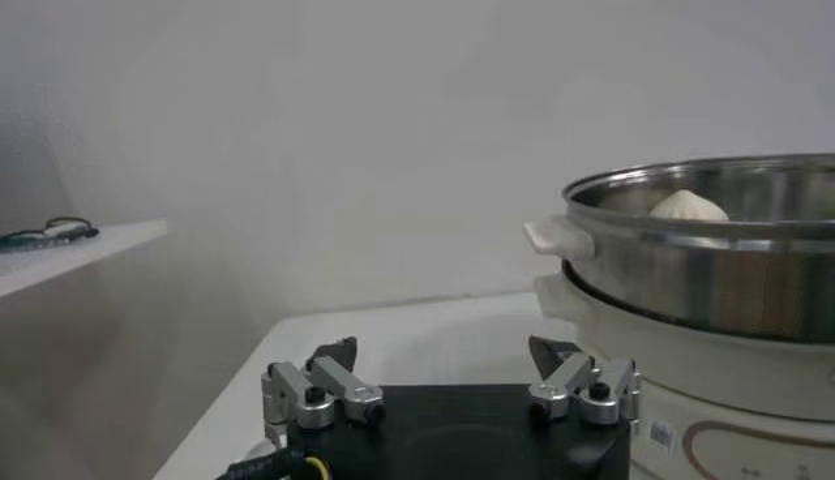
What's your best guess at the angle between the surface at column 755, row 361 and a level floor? 84°
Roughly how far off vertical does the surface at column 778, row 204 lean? 18°
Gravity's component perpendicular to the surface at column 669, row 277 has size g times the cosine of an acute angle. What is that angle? 88°
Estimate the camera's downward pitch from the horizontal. 16°
